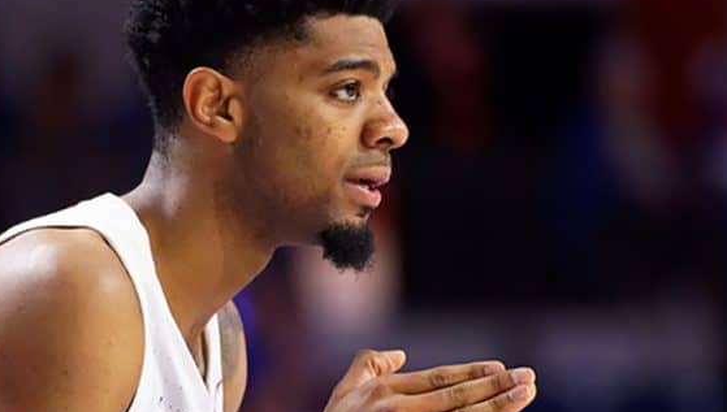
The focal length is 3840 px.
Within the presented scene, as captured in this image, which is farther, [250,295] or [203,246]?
[250,295]

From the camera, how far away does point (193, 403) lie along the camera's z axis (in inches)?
298

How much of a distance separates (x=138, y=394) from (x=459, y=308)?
1739 centimetres

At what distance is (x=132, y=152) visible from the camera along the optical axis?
2179 cm

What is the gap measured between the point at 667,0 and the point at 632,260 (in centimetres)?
556

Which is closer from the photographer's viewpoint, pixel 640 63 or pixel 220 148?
pixel 220 148

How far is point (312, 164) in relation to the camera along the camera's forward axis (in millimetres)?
7430

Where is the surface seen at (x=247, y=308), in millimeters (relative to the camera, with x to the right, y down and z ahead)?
(-578, 513, 19164)

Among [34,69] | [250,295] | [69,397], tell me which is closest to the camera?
[69,397]

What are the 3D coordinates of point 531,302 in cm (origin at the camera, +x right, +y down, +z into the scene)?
(104, 60, 2383)

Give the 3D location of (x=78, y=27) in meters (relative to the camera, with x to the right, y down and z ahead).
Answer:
(-2.02, -1.26, 27.22)

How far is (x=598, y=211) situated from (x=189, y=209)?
15113 mm

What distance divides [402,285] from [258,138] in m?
17.1

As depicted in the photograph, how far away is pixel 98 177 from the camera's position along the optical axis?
21211mm

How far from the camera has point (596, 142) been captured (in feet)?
74.0

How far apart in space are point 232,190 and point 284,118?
0.75 feet

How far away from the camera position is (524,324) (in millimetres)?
22720

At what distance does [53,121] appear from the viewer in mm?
22400

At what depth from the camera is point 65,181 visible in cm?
2123

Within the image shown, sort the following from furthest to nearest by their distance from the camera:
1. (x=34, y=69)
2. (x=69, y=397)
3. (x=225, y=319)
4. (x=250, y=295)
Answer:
(x=34, y=69)
(x=250, y=295)
(x=225, y=319)
(x=69, y=397)

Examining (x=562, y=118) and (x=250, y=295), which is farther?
(x=562, y=118)

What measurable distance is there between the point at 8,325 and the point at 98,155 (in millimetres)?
14979

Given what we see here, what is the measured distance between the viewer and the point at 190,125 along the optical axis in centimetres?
762
